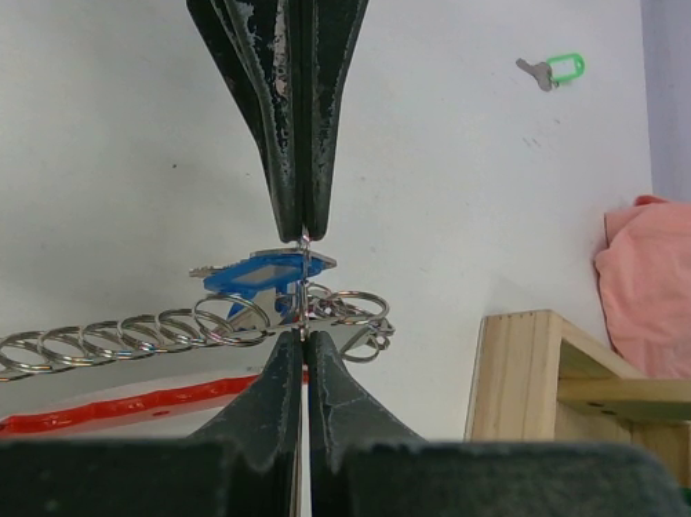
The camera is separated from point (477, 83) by 42 cm.
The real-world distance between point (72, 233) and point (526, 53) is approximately 42 cm.
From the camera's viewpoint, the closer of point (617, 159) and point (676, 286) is point (676, 286).
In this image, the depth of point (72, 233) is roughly 21 cm.
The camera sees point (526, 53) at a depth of 48 cm.
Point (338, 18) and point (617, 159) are 54 cm apart.
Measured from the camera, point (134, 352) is 20 cm away.
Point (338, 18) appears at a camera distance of 11 cm.
